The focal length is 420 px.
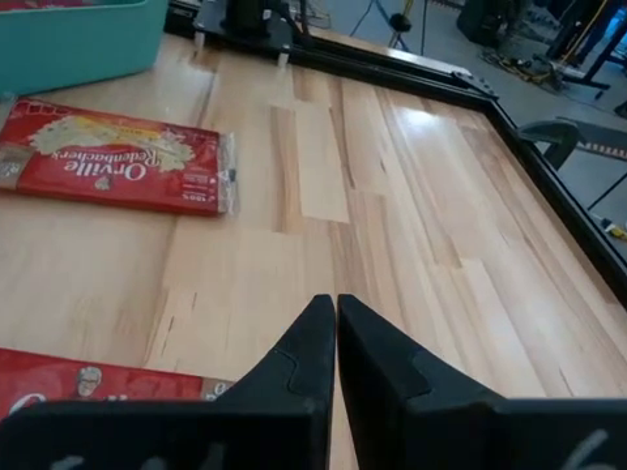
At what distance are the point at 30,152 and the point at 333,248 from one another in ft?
0.744

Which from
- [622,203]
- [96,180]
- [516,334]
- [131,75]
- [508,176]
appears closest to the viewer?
[96,180]

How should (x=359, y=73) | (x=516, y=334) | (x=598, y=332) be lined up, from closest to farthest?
(x=516, y=334) → (x=598, y=332) → (x=359, y=73)

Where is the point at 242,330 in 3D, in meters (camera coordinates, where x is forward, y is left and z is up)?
(0.247, 0.042, -0.057)

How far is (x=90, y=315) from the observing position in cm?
22.5

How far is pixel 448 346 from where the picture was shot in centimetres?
28.5

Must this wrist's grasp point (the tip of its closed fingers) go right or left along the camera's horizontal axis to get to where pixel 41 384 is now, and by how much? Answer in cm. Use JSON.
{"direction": "left", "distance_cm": 12.7}

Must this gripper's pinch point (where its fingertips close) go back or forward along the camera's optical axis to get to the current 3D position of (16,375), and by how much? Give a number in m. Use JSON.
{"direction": "forward", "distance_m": 0.071}

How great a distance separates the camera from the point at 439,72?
0.648m

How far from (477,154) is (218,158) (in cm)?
33.0

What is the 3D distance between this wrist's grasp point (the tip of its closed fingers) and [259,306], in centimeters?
16.2

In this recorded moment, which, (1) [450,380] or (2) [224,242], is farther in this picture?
(2) [224,242]

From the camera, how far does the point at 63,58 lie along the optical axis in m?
0.343

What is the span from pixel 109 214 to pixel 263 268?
0.110 meters

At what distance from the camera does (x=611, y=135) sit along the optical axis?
10.624ft

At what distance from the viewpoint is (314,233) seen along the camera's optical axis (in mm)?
328

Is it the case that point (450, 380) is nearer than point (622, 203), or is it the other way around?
point (450, 380)

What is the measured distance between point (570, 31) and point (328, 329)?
4.570 m

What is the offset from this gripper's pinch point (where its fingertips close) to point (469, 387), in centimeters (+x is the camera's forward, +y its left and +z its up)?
(-4.8, -1.6, -0.3)

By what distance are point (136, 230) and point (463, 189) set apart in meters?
0.324

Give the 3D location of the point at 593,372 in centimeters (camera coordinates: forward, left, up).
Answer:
(30.8, -20.2, -9.9)

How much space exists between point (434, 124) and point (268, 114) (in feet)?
0.748

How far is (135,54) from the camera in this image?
1.309 ft

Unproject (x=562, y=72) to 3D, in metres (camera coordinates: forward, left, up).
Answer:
(3.655, -2.127, 1.392)

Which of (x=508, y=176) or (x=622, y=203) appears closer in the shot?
(x=508, y=176)

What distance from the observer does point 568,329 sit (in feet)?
1.093

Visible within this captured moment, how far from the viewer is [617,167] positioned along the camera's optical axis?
2.837 meters
